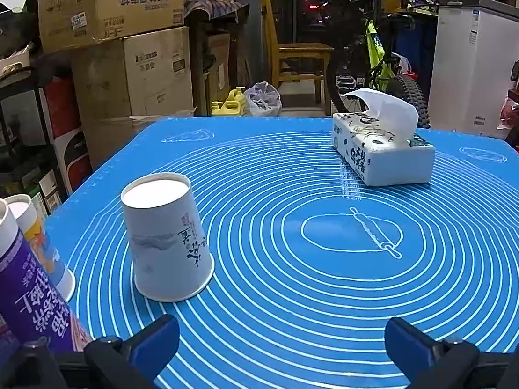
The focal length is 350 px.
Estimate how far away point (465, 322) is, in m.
0.230
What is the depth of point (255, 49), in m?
1.990
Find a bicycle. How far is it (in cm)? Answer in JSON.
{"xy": [352, 44], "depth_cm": 145.2}
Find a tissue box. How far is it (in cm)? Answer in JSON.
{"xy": [383, 158], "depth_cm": 37.2}
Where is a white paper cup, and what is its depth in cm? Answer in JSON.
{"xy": [172, 261], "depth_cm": 23.5}
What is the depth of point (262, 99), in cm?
181.0
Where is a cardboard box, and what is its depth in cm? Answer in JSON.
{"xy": [90, 3], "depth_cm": 66.4}
